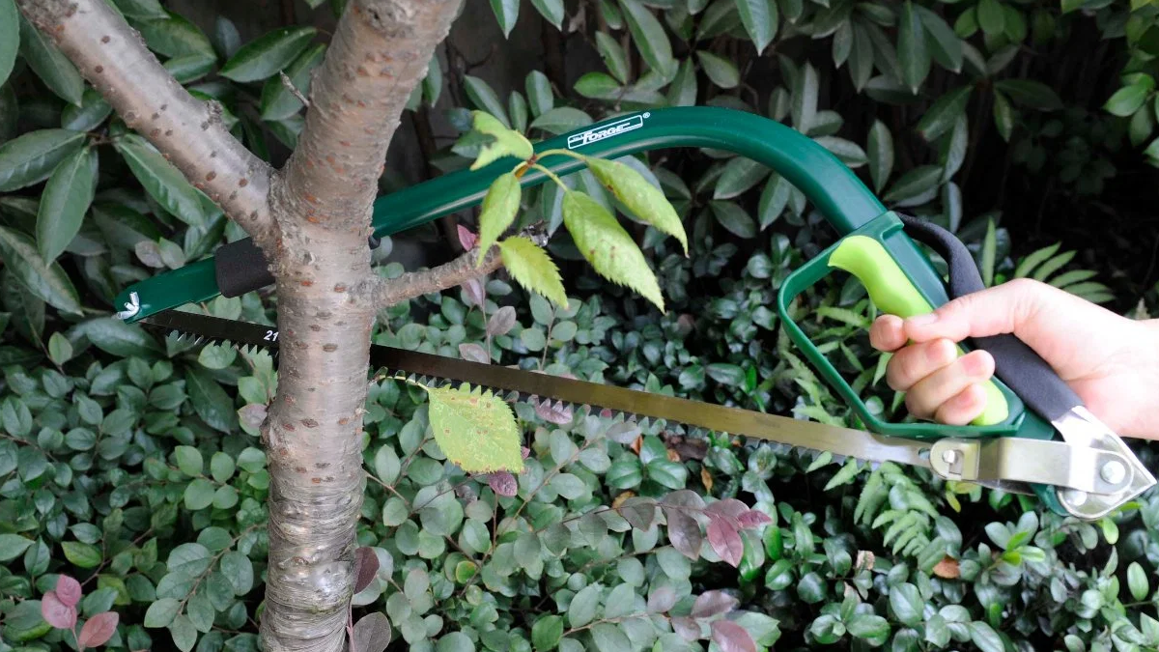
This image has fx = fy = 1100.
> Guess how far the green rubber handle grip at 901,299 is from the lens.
66.1 cm
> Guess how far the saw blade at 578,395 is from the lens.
71.4 cm
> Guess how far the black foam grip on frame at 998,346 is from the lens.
66.5 cm
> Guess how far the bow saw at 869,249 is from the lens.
64.6 cm
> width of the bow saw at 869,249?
17.9 cm
